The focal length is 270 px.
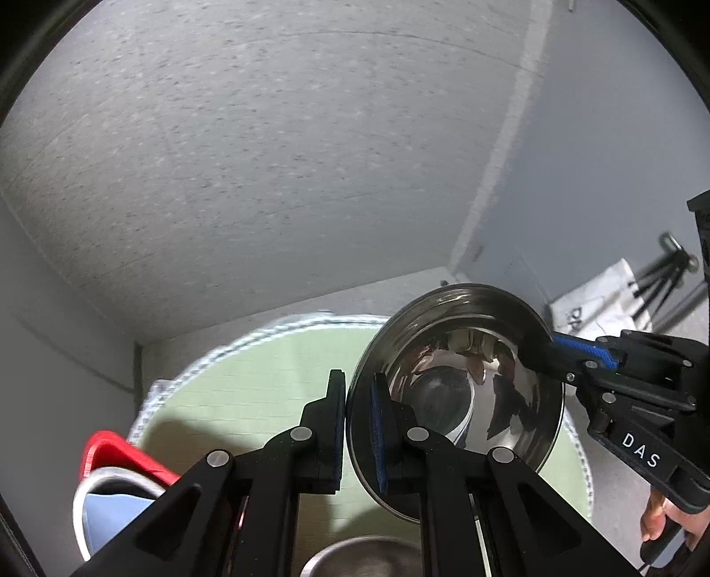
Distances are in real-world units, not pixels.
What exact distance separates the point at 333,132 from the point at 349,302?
717 millimetres

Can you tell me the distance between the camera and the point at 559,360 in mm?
126

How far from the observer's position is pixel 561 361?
126 millimetres

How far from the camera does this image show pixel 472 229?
1.105m

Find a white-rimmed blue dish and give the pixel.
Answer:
[114,497]

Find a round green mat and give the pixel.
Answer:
(275, 377)

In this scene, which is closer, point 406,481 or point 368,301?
point 406,481

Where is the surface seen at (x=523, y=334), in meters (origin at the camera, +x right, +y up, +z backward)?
(0.101, -0.020, -0.142)

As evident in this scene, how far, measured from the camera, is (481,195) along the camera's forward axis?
3.152ft

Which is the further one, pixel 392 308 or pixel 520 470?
pixel 392 308

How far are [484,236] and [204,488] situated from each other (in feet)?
4.007

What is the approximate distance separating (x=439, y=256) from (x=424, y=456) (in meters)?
1.247

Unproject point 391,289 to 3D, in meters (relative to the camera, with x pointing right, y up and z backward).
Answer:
(0.161, 0.054, -1.208)

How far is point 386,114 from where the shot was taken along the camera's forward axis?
0.607 meters

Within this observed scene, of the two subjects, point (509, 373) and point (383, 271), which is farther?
point (383, 271)

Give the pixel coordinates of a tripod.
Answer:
(665, 275)

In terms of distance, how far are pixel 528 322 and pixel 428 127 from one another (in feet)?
2.493

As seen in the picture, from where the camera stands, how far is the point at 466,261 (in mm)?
1229

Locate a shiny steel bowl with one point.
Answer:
(461, 391)

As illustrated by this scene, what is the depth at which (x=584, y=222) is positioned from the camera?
56.4 cm

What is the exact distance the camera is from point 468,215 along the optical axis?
3.478 ft
